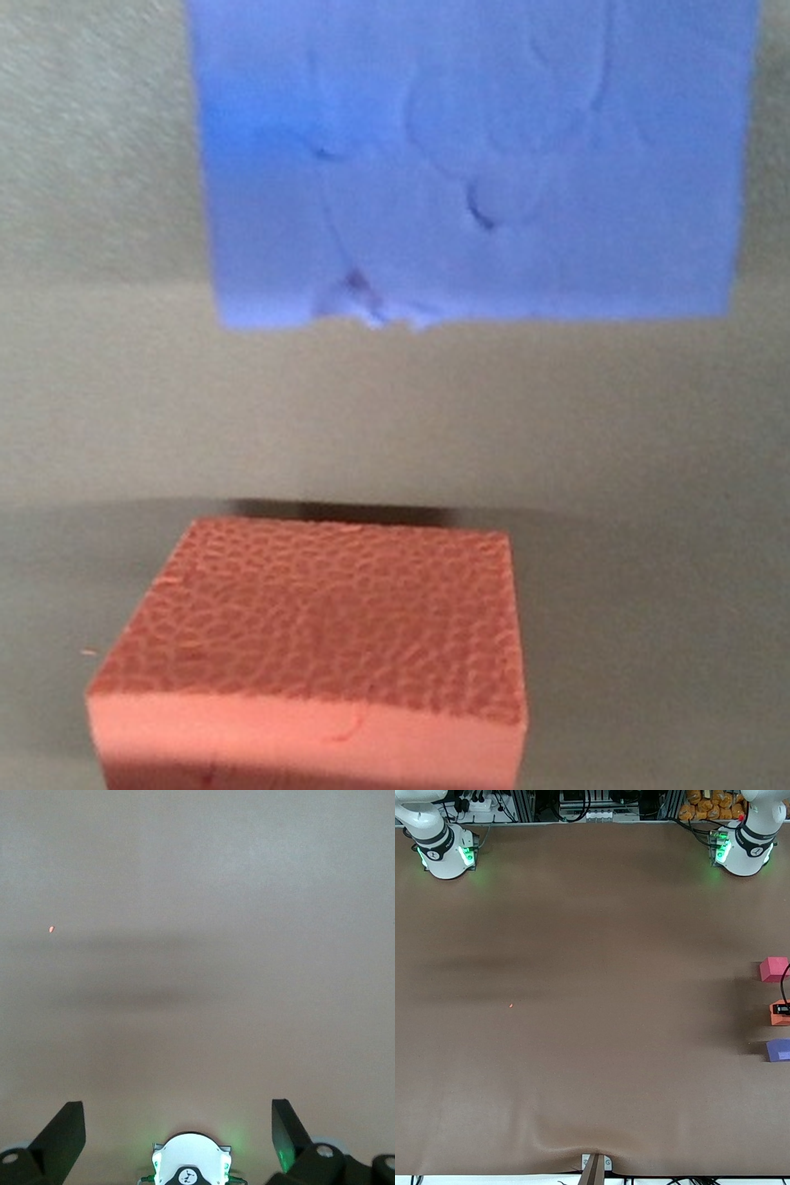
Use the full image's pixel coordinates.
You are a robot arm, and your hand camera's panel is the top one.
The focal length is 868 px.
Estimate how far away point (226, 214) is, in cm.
9.6
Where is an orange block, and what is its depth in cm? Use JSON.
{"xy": [318, 695], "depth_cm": 11.0}
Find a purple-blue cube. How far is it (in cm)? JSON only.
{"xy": [478, 135], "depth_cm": 9.3}
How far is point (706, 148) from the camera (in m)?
0.093
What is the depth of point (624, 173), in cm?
9.4
